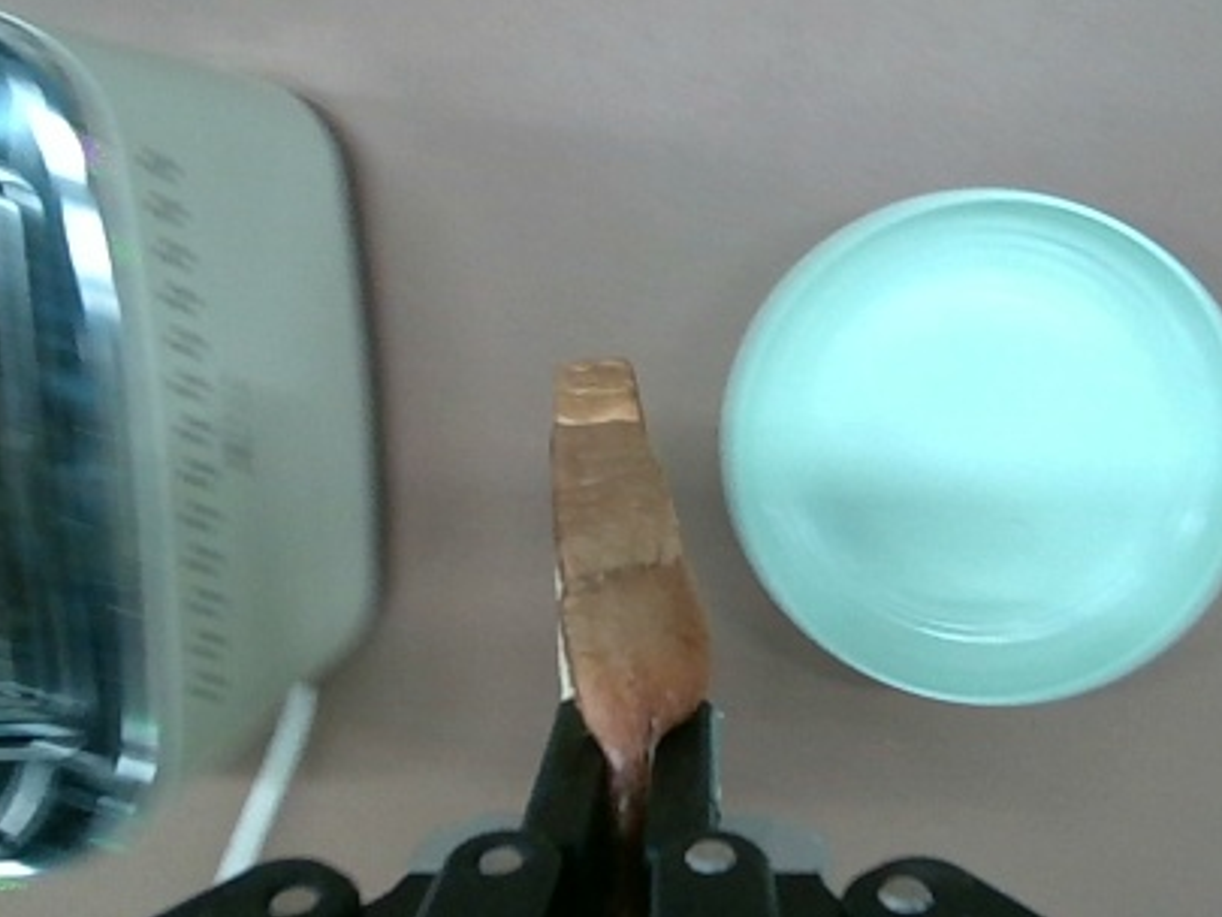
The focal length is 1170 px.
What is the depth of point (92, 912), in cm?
53.2
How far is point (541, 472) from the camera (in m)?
0.490
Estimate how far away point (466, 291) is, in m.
0.487
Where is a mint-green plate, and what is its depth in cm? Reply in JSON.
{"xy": [994, 405], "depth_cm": 46.2}
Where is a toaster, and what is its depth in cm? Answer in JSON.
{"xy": [70, 251], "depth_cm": 31.2}
